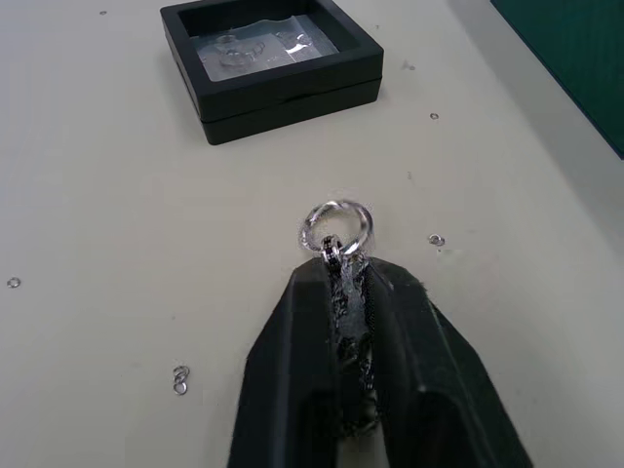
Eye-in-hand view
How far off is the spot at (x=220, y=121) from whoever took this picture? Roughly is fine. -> About 0.13 m
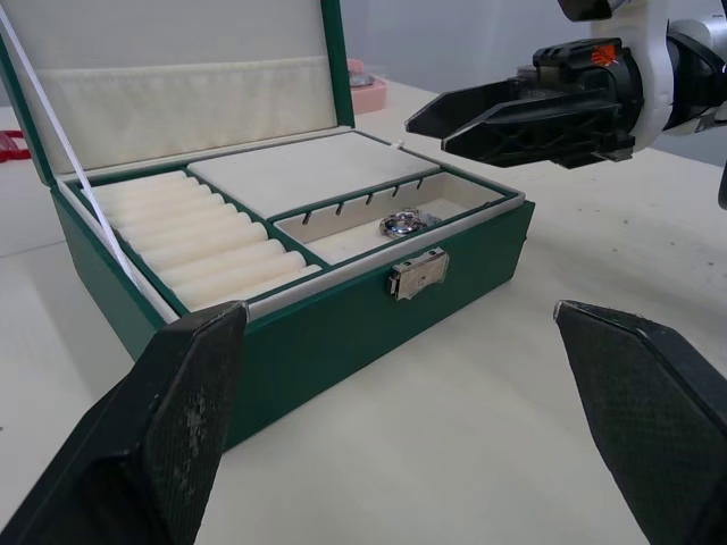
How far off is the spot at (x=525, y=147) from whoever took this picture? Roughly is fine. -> About 0.22 m
